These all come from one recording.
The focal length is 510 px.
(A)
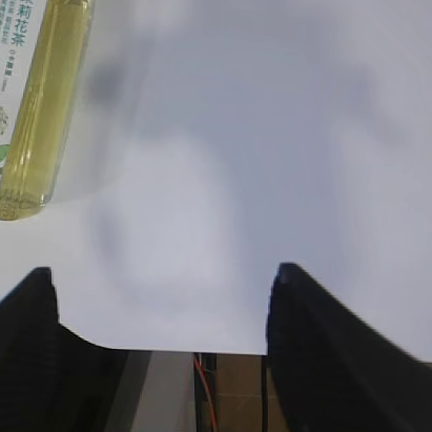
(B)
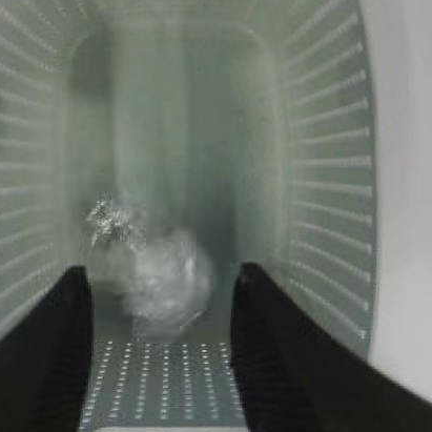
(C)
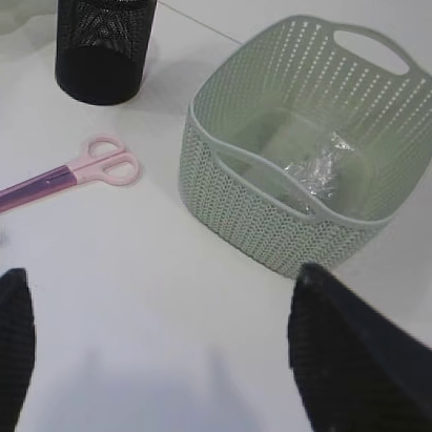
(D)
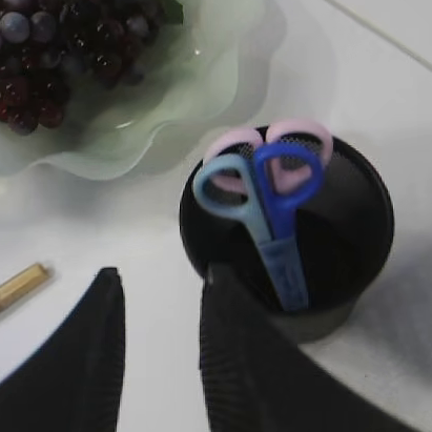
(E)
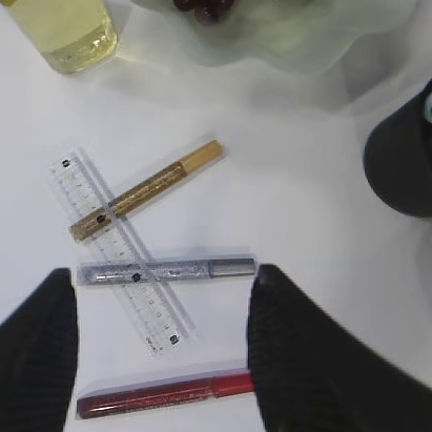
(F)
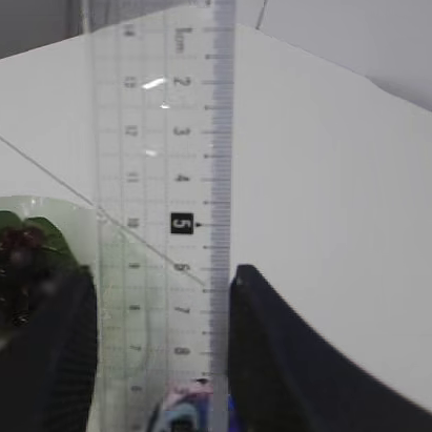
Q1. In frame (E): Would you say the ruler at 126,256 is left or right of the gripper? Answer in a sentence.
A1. Compared with the jaws, the ruler at 126,256 is off to the left.

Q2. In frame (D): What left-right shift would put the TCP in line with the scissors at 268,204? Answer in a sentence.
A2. Measured sideways from the fingers, the position of the scissors at 268,204 is 1.9 inches right.

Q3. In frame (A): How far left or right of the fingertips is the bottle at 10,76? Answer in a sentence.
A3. The left/right displacement of the bottle at 10,76 relative to the tool tip is 2.8 inches left.

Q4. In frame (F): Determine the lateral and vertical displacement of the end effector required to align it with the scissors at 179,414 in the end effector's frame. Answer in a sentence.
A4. In the plane normal to the approach direction, the tool must move to align with the scissors at 179,414 by 0.2 inches right and 1.1 inches down.

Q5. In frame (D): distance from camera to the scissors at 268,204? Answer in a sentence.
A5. Relative to the camera, the scissors at 268,204 sit at a depth of 8.7 inches.

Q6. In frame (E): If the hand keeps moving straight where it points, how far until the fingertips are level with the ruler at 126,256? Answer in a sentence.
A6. Measured along the approach axis, the fingertips are short of the ruler at 126,256 by 8.8 inches.

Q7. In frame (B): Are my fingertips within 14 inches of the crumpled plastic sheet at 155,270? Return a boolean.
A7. true

